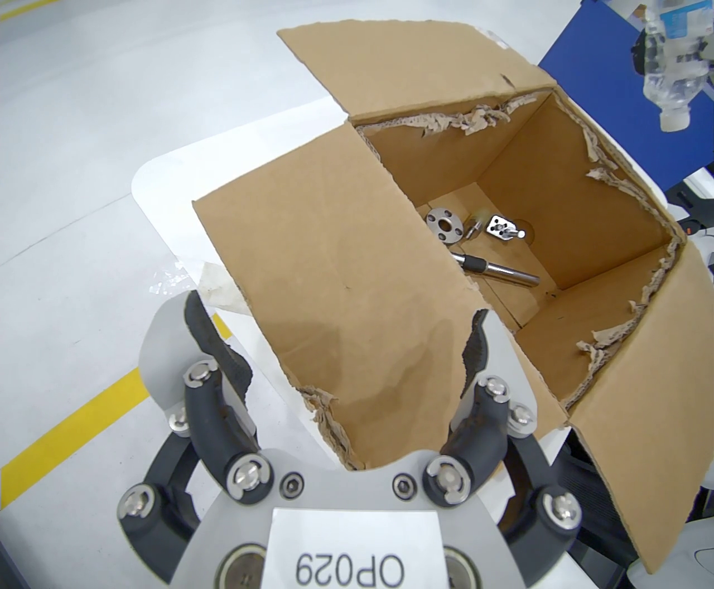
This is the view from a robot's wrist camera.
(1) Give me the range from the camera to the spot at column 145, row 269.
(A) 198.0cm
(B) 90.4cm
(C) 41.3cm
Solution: B
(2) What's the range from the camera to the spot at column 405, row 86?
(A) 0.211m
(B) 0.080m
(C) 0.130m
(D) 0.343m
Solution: A
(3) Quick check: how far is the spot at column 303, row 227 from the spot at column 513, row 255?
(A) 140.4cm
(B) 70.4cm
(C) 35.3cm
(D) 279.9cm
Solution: C
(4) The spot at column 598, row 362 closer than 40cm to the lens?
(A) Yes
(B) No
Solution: A
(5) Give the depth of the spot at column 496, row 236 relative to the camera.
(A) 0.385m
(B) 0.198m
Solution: A
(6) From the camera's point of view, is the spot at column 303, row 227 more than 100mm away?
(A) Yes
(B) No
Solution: A
